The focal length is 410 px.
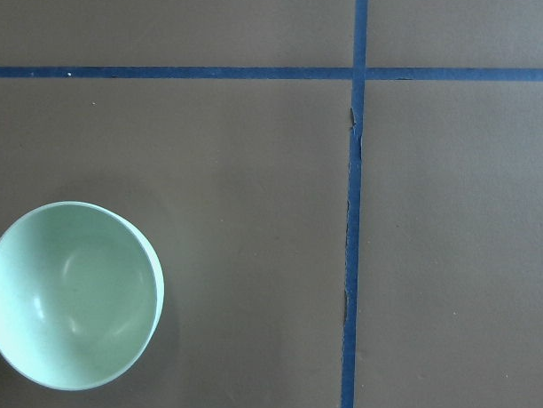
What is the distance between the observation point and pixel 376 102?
33.3 cm

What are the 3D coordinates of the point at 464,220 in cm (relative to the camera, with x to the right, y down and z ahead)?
(15.3, 1.3, 32.5)

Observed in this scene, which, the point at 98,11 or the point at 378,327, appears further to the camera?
the point at 98,11

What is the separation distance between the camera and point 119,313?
1.121 feet

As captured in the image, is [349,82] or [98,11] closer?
[349,82]

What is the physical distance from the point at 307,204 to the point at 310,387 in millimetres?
148

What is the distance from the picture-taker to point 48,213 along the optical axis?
1.013ft

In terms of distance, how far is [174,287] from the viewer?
349 mm

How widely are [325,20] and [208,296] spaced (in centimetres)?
25.0

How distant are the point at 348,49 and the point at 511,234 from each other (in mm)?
197

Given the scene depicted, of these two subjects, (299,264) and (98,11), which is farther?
(98,11)

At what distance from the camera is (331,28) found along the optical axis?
338 millimetres

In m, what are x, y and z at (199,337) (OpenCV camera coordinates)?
(-0.060, 0.111, 0.345)

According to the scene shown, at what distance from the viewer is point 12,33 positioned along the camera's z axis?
1.202 ft

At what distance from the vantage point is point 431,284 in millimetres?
326

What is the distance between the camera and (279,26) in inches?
13.48

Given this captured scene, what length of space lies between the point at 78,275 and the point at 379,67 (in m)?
0.303

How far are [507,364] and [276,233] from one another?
8.20 inches

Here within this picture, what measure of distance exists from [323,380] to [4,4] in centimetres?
43.0

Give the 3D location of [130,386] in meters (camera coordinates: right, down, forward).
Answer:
(-0.120, 0.155, 0.352)

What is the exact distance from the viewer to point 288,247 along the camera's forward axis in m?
0.338
